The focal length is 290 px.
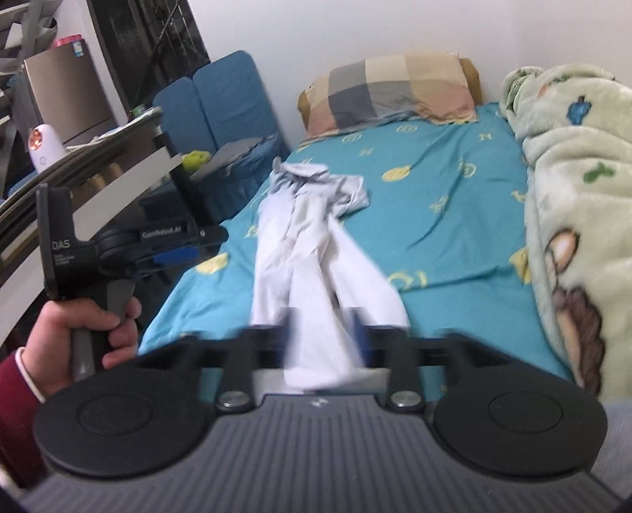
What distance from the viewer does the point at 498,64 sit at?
100.6 cm

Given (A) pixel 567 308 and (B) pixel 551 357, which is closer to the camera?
(A) pixel 567 308

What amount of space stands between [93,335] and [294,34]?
57.90 inches

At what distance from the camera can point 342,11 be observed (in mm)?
1042

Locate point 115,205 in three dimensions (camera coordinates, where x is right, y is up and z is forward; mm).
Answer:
(-581, 110, 680)

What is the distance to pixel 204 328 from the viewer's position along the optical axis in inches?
17.01

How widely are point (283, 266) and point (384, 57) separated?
110.8 centimetres

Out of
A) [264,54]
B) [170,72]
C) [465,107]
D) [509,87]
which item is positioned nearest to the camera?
[509,87]

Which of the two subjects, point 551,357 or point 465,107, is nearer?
point 551,357

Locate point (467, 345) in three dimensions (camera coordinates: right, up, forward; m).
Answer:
(0.045, -0.031, 0.078)

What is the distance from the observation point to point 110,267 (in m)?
0.190

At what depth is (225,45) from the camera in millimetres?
1242

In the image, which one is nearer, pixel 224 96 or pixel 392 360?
pixel 392 360

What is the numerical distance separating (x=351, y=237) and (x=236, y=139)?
4.008 feet

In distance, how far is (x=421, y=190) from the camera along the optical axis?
570mm

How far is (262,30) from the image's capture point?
1.166 metres

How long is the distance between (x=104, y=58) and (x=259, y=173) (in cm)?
173.6

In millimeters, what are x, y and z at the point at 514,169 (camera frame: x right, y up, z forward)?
(432, 167, 535)

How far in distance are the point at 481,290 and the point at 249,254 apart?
42.3 centimetres

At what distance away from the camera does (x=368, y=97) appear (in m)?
1.034

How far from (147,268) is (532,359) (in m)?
0.396

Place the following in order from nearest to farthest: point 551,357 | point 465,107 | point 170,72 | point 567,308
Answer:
point 567,308, point 551,357, point 465,107, point 170,72

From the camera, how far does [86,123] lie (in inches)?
53.42
